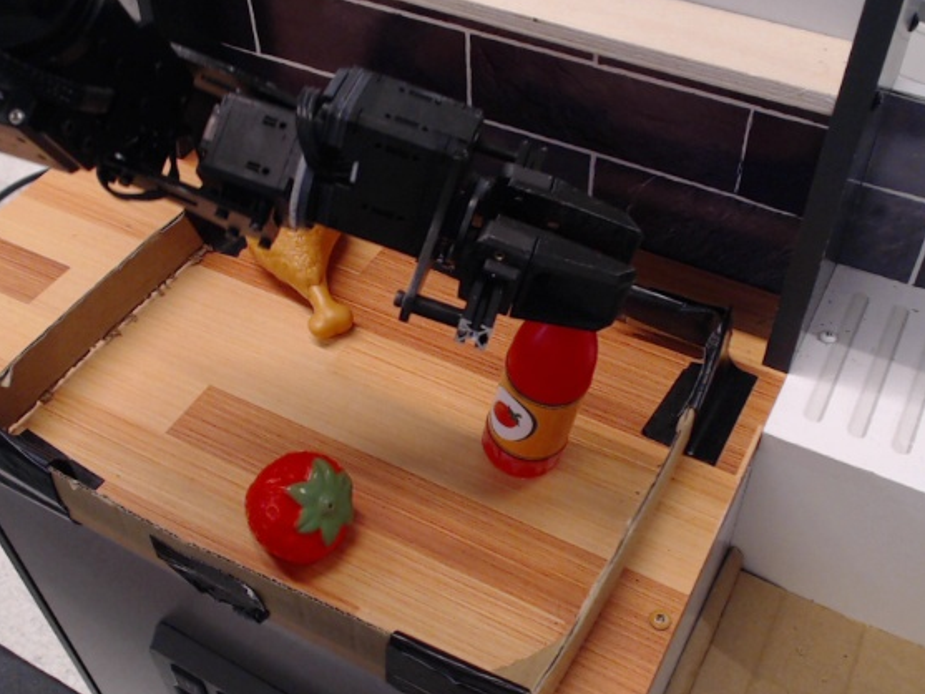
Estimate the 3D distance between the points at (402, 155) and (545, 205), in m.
0.056
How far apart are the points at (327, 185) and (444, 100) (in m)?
0.045
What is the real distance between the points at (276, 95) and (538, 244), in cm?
10.2
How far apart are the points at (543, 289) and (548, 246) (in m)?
0.019
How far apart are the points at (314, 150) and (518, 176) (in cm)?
6.8
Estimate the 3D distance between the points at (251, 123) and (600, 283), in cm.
12.2
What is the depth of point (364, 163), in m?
0.310
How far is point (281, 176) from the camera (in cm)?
32.1
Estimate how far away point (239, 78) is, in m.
0.330
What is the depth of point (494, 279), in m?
0.309
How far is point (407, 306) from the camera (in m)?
0.294
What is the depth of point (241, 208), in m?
0.328
